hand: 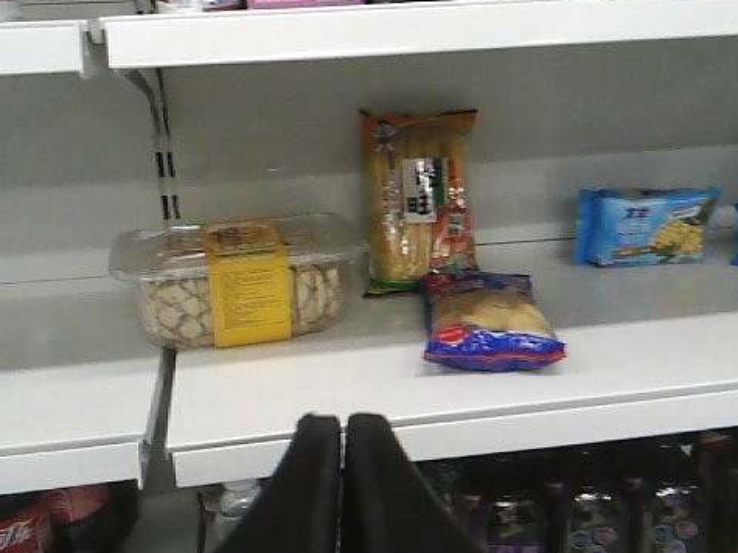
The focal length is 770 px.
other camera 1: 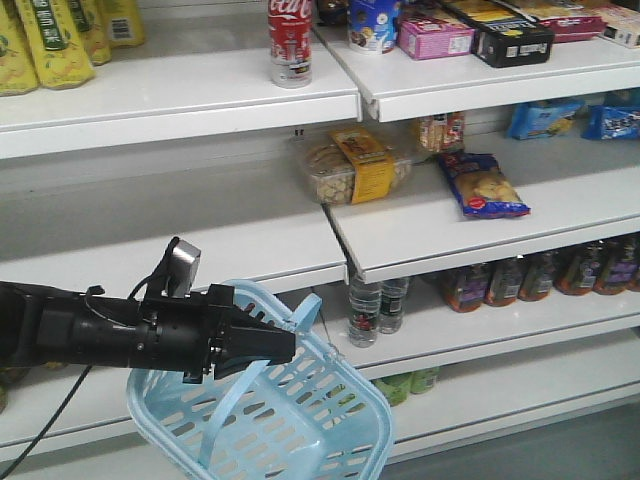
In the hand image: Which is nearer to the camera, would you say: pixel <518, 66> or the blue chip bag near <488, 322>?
The blue chip bag near <488, 322>.
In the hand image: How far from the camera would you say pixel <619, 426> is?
615 millimetres.
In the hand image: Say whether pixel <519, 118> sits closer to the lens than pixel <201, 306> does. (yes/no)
No.
